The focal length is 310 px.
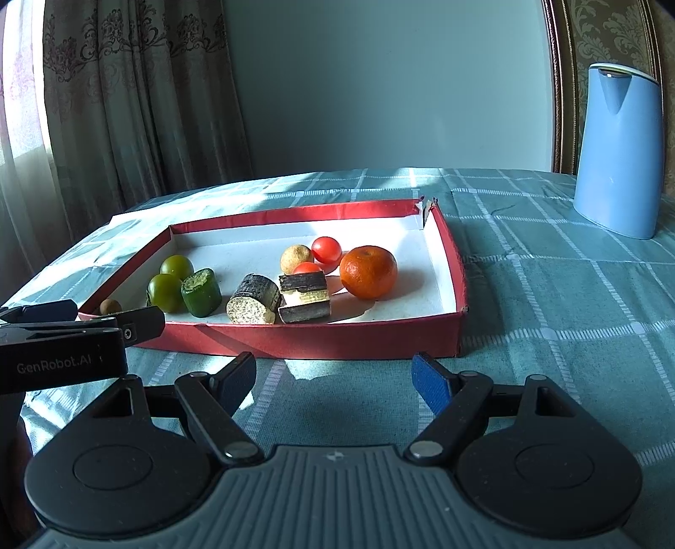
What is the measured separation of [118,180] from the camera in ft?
2.673

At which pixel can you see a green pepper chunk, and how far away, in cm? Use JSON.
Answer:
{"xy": [201, 292], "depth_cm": 23.6}

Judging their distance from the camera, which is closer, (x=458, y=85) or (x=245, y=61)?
(x=458, y=85)

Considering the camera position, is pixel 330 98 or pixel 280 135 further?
pixel 280 135

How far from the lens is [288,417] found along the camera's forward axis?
0.527ft

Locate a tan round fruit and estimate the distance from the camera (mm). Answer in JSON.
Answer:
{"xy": [296, 259], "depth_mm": 266}

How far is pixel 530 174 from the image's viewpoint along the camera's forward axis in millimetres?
521

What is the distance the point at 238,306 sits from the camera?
20.9 centimetres

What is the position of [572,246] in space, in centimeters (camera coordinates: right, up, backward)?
(25.8, 3.8, -26.9)

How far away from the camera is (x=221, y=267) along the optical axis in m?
0.314

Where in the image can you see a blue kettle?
[618, 150]

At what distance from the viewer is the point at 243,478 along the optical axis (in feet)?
0.155

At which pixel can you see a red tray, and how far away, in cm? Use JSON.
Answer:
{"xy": [295, 338], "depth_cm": 18.2}

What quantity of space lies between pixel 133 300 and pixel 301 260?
188 mm

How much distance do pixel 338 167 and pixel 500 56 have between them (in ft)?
2.422

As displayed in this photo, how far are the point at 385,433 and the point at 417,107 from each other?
105.2 centimetres

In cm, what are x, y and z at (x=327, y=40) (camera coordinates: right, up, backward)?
(-2.3, 87.9, -90.6)

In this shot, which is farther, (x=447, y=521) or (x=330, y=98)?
(x=330, y=98)

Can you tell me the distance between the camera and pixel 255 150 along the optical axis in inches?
50.61

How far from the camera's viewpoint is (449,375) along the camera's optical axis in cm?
9.6

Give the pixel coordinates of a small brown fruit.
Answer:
(110, 305)

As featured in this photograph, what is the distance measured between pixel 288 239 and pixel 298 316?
151 millimetres
